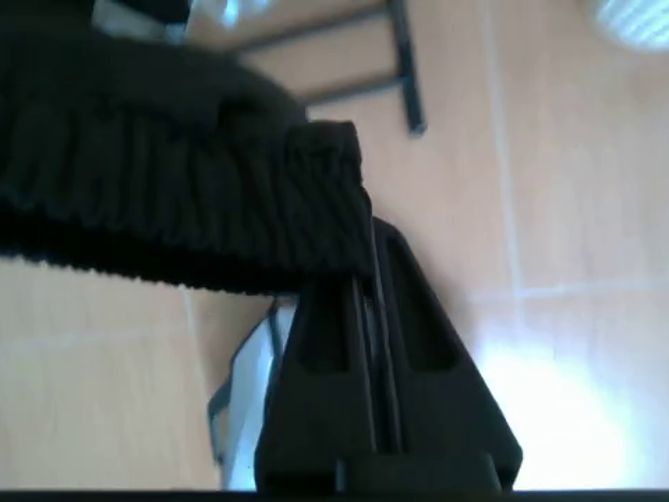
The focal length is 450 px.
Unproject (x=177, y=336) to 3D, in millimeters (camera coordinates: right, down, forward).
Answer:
(-441, 242, 1279)

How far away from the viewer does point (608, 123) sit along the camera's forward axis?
101.4cm

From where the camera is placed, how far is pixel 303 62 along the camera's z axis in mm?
1138

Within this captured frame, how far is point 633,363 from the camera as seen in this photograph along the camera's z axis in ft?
3.445

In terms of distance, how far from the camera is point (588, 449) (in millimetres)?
1092

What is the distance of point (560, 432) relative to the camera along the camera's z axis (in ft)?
3.612

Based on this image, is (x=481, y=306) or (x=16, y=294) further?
(x=16, y=294)

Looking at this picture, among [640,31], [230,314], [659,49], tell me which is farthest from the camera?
[230,314]

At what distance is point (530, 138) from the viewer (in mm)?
1050

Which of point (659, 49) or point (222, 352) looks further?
point (222, 352)

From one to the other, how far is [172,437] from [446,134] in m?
1.126

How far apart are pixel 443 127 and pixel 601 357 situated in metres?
0.648

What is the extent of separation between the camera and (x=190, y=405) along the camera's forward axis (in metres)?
1.295

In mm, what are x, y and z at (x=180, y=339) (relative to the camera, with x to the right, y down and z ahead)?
(-433, 250, 1278)

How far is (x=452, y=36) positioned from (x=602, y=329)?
2.498ft

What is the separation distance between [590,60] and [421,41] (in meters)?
0.372

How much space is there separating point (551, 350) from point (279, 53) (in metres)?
0.982

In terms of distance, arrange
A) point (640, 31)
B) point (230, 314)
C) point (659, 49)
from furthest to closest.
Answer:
point (230, 314) → point (659, 49) → point (640, 31)

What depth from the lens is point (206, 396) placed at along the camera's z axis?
50.43 inches

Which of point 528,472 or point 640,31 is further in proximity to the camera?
point 528,472

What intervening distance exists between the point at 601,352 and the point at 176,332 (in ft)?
3.558

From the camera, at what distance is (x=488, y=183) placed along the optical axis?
1076 millimetres

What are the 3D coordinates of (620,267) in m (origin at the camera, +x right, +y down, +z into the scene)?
(0.647, 0.036, 1.036)
